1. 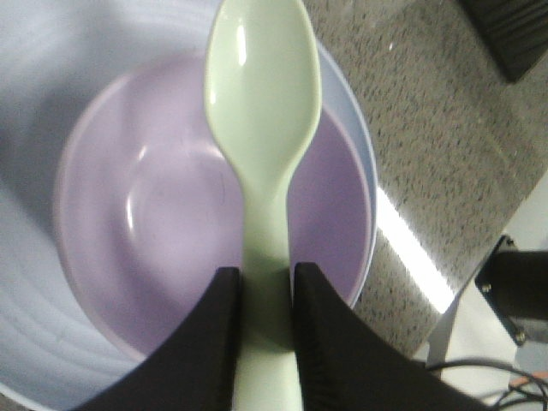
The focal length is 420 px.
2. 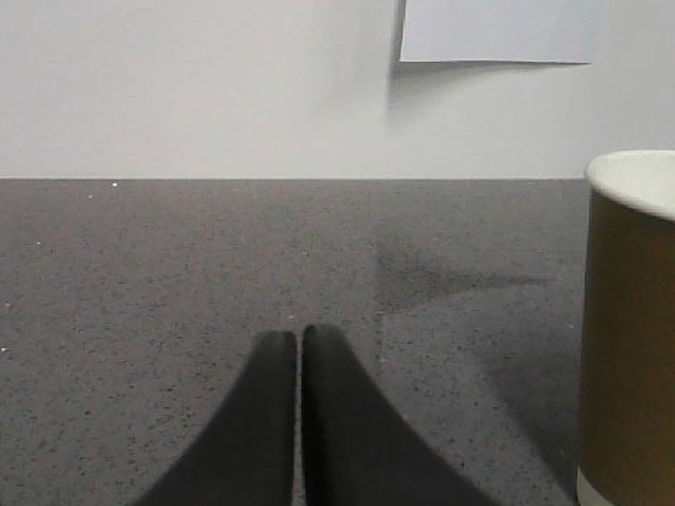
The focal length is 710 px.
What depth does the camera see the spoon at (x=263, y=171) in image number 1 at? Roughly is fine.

13cm

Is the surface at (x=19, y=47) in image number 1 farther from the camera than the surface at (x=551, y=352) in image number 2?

no

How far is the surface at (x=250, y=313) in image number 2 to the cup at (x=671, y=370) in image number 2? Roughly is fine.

23cm

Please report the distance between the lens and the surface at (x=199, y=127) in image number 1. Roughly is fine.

20cm

